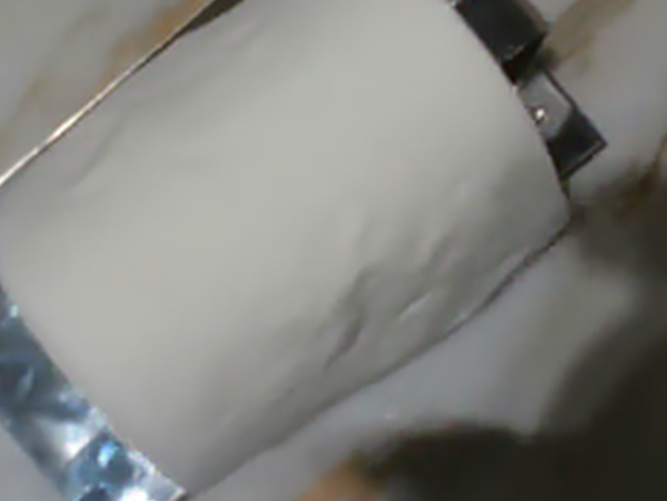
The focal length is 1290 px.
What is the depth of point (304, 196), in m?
0.260
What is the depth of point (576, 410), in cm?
37.5
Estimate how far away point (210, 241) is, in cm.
25.9
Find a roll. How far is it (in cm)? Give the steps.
Position in the image: (293, 190)
Endpoints: (66, 372), (487, 56)
Size in the image = sqrt((487 - 66)**2 + (372 - 56)**2) = 526 px
Physical size ~ 10.6 cm
Distance = focal length * physical size / size in the image = 1290 * 10.6 / 526 = 26.0 cm
